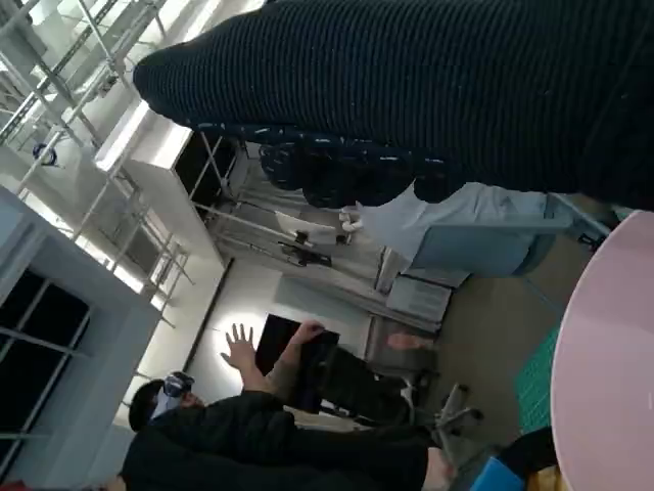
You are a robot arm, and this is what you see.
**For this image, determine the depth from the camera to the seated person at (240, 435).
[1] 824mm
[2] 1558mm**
1

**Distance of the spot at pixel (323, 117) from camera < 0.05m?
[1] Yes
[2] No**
2

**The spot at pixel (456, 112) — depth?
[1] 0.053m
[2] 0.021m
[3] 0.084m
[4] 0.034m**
3

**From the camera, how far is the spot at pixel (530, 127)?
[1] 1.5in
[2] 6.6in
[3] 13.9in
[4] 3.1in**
4

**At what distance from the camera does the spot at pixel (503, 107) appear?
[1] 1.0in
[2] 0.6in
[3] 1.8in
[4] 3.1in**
4

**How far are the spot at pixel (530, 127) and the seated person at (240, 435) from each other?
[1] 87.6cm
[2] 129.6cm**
1

